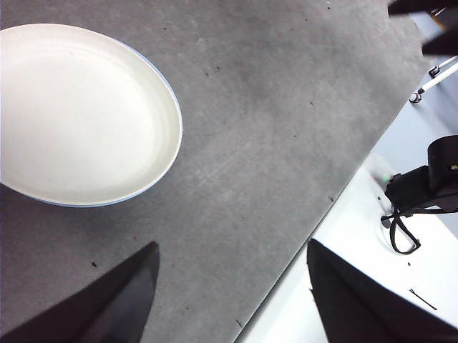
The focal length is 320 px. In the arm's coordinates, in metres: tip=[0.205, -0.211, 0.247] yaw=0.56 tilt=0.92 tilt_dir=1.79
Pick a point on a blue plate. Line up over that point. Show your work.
Blue plate: pixel (154, 182)
Where the gripper would land: (140, 306)
Offset right in the image ≈ -0.010 m, after correcting for the viewing angle (in raw pixels, the point is right of the landing spot)
Offset up in the image ≈ 0.101 m
Image right, in the arm's axes = (cos(yaw), sin(yaw)) = (cos(0.56), sin(0.56)) = (0.847, 0.531)
Image up, in the arm's axes = (-sin(yaw), cos(yaw)) = (-0.531, 0.847)
Move = offset right × image right + offset up × image up = -0.010 × (0.847, 0.531) + 0.101 × (-0.531, 0.847) = (-0.062, 0.080) m
New position = tip + move = (0.205, -0.211) + (-0.062, 0.080) = (0.143, -0.131) m
Distance to move = √((-0.062)² + 0.080²) = 0.101 m
Lined up already (within 0.02 m)? 0.101 ≥ 0.02, so no
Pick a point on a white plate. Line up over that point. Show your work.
White plate: pixel (79, 115)
Where the gripper would land: (140, 306)
Offset right in the image ≈ -0.087 m
Offset up in the image ≈ 0.172 m
Image right, in the arm's axes = (cos(yaw), sin(yaw)) = (cos(0.56), sin(0.56)) = (0.847, 0.531)
Image up, in the arm's axes = (-sin(yaw), cos(yaw)) = (-0.531, 0.847)
Move = offset right × image right + offset up × image up = -0.087 × (0.847, 0.531) + 0.172 × (-0.531, 0.847) = (-0.165, 0.099) m
New position = tip + move = (0.205, -0.211) + (-0.165, 0.099) = (0.040, -0.112) m
Distance to move = √((-0.165)² + 0.099²) = 0.192 m
Lined up already (within 0.02 m)? 0.192 ≥ 0.02, so no
